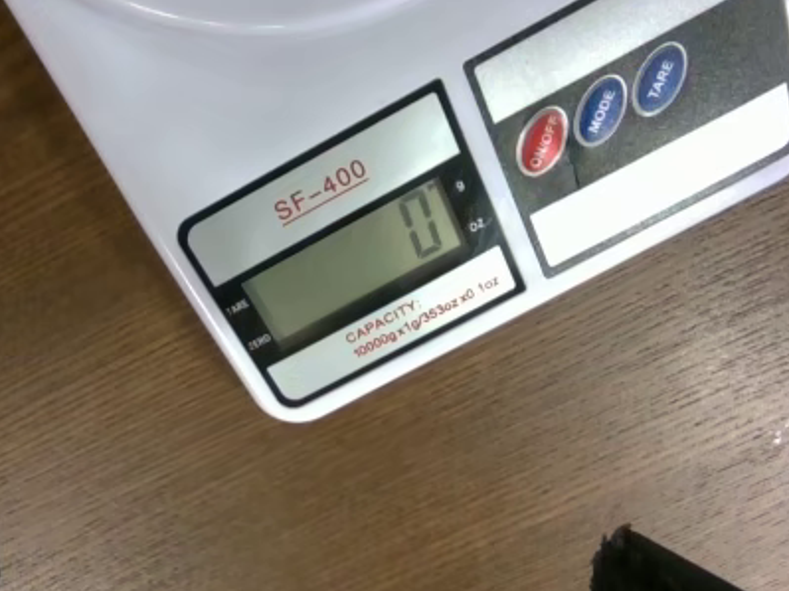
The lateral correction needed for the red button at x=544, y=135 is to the right.
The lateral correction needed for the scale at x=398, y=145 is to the right.
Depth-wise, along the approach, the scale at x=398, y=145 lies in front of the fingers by 7.8 cm.
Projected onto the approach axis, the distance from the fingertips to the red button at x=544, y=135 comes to 8.2 cm.
